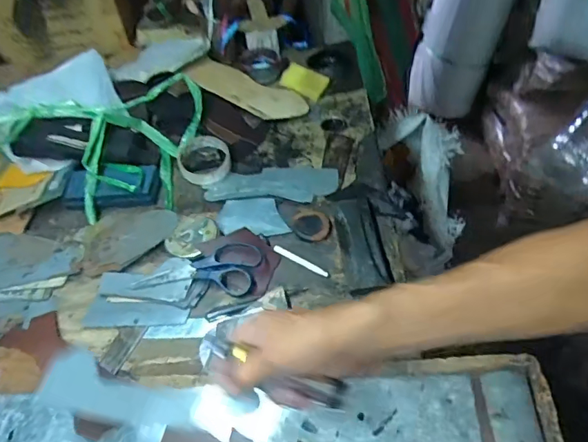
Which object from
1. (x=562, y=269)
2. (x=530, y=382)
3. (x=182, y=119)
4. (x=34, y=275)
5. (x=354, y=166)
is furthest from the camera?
(x=182, y=119)

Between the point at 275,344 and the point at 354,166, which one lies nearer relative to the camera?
the point at 275,344

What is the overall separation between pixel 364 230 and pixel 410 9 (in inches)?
25.22

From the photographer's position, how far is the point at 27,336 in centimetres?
64.2

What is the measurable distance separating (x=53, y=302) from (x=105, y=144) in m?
0.27

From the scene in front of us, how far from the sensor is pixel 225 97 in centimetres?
88.7

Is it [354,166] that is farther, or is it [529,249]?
[354,166]

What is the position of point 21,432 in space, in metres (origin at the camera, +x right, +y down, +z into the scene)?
(-0.299, 0.232, 0.540)

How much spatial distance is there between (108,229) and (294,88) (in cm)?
43.0

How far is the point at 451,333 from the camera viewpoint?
0.40 metres

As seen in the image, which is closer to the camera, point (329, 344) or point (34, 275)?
point (329, 344)

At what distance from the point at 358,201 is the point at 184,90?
393mm

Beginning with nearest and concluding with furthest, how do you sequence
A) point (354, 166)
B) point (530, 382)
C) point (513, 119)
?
point (530, 382), point (354, 166), point (513, 119)

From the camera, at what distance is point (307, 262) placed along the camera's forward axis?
2.139ft

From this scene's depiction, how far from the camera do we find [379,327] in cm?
39.7

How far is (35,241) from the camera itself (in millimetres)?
751

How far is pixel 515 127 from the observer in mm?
1795

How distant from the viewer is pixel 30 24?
101.6 cm

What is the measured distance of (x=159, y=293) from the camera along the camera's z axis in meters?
0.65

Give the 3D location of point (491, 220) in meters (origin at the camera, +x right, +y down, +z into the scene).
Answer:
(0.662, -0.001, 1.656)

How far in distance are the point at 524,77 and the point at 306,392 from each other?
1.66 metres

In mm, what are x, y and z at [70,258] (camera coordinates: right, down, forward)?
(-324, 55, 715)

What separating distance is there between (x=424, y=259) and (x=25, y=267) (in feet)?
2.27
